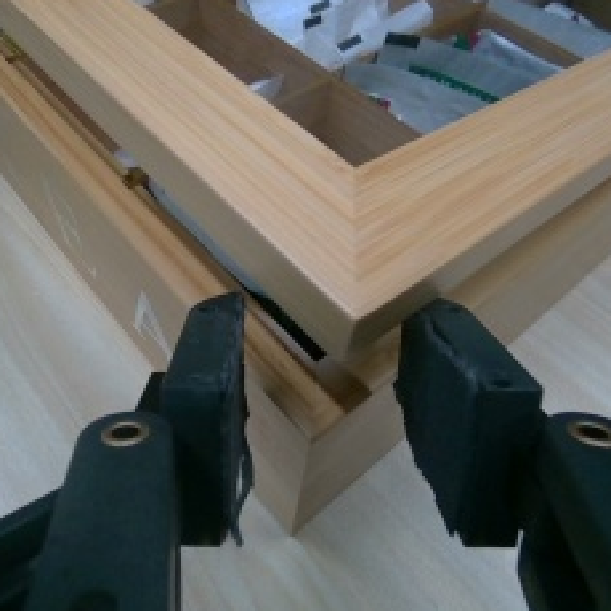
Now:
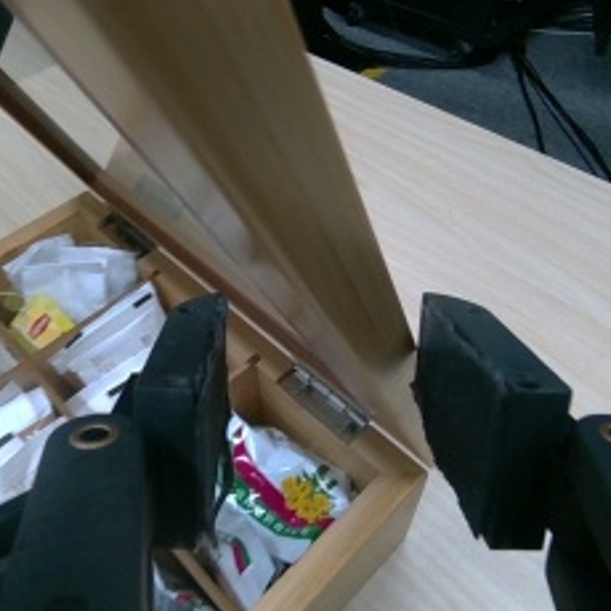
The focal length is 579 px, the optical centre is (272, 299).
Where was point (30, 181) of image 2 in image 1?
out of view
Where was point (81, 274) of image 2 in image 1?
out of view
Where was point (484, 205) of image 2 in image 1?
out of view
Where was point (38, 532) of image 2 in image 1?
on the gripper
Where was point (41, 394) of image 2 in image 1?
out of view
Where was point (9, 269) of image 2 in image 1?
out of view
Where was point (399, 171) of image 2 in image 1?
out of view
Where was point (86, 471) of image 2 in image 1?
on the gripper
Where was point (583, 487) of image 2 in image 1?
on the gripper
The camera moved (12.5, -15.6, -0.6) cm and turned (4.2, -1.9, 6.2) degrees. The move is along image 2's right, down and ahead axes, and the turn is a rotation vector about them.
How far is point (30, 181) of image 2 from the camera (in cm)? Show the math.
Match in image 1: out of view, so can't triangulate
Depth ≈ 44.5 cm
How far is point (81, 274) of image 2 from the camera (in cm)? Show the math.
Match in image 1: out of view, so can't triangulate
Depth ≈ 27.9 cm
